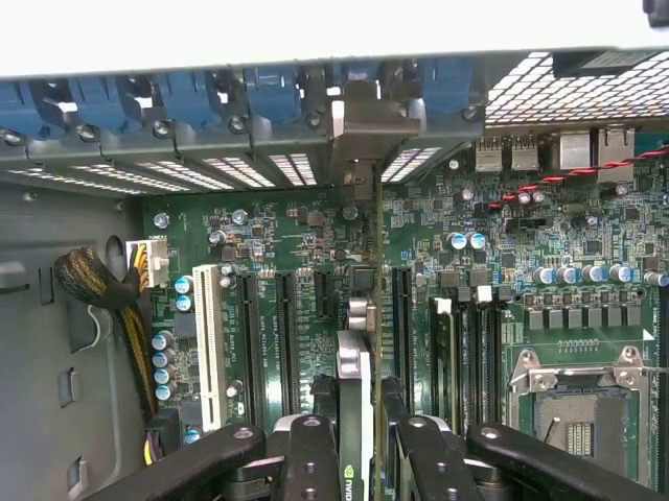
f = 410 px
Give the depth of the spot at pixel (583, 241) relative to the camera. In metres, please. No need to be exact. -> 0.22
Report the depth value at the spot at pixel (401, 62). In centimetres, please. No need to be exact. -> 10
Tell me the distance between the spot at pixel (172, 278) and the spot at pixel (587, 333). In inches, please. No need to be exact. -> 9
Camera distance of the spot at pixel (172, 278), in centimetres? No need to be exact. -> 22
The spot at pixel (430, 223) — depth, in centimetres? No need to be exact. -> 22
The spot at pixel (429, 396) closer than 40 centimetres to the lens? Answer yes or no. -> Yes.
